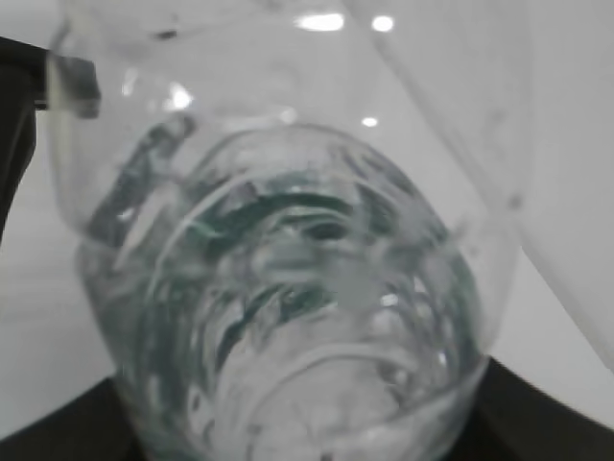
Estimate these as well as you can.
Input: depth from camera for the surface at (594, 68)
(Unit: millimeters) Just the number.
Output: 439
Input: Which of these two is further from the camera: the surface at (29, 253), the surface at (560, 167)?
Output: surface at (560, 167)
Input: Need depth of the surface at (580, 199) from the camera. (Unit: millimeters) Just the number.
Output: 471
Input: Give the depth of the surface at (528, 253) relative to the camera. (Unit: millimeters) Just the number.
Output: 535
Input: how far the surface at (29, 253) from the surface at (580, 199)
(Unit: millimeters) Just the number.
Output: 497
